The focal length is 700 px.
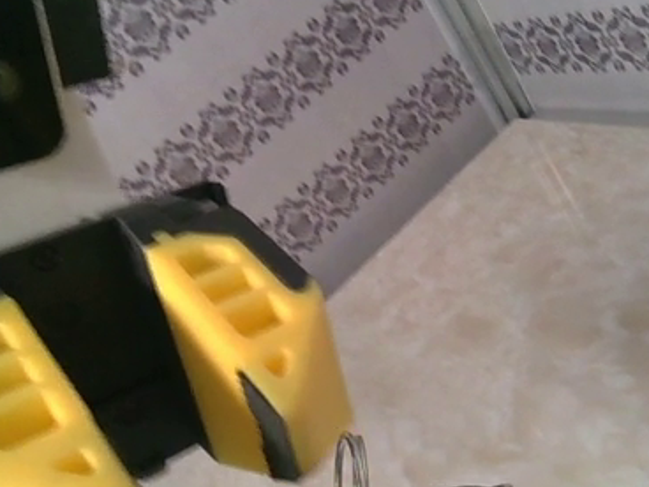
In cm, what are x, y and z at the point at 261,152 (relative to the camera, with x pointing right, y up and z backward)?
(-6.8, 9.9, -77.3)

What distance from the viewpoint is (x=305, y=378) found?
12.5 cm

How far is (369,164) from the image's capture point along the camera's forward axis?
829mm

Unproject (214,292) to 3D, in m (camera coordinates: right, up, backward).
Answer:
(-0.023, -0.010, -0.146)

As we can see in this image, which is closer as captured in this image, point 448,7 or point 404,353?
point 404,353

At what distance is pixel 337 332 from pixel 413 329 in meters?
0.101

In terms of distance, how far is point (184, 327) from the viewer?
15.3 centimetres

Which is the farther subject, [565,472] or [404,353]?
[404,353]

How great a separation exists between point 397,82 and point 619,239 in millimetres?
355

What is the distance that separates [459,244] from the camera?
27.78 inches

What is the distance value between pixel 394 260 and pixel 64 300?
610mm

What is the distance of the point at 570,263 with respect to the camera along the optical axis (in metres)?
0.580

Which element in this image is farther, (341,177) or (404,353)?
(341,177)

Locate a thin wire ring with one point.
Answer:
[360, 475]

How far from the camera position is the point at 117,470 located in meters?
0.107

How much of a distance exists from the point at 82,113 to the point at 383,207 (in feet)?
2.260

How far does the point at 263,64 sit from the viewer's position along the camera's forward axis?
754 millimetres

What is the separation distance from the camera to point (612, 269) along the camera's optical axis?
0.544m
